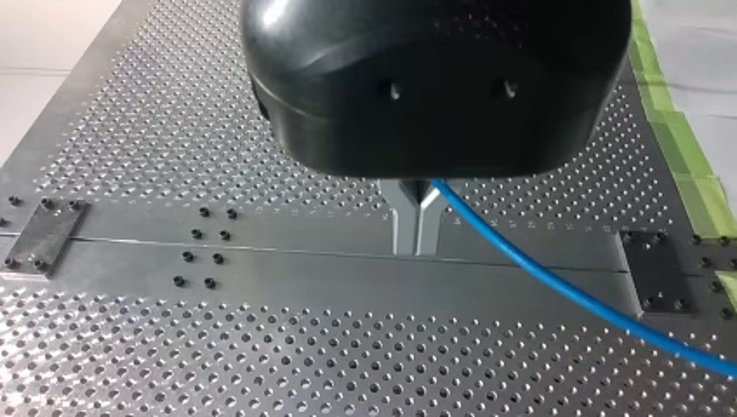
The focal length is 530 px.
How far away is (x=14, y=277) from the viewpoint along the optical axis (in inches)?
20.47

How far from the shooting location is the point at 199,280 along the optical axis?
1.714 feet

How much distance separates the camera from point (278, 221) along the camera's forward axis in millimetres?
572

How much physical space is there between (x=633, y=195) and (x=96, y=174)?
0.617m

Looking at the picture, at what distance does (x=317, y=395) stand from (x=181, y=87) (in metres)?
0.478

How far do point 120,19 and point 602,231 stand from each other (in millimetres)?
764

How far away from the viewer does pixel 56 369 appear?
18.28 inches

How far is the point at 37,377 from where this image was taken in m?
0.458

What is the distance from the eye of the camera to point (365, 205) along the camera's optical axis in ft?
1.930

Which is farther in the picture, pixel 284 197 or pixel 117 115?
pixel 117 115

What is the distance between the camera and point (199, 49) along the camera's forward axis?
779mm

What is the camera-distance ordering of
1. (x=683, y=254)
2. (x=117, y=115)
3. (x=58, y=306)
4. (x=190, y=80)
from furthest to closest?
1. (x=190, y=80)
2. (x=117, y=115)
3. (x=683, y=254)
4. (x=58, y=306)

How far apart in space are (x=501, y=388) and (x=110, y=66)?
67.1 centimetres

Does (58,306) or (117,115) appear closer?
(58,306)

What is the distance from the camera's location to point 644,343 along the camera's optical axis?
1.595ft

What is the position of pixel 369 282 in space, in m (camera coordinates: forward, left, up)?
(0.523, 0.005, -0.057)

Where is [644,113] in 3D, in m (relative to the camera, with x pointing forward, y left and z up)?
(0.697, -0.354, 0.146)

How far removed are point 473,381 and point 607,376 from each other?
0.119 metres

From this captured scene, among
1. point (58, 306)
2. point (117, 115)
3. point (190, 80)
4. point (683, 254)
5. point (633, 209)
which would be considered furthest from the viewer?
point (190, 80)

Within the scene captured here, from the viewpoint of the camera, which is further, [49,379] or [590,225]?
[590,225]

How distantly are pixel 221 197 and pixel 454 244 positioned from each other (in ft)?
0.865

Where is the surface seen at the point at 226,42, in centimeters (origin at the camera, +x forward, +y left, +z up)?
(79.1, 22.0, 27.3)

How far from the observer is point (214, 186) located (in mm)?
604
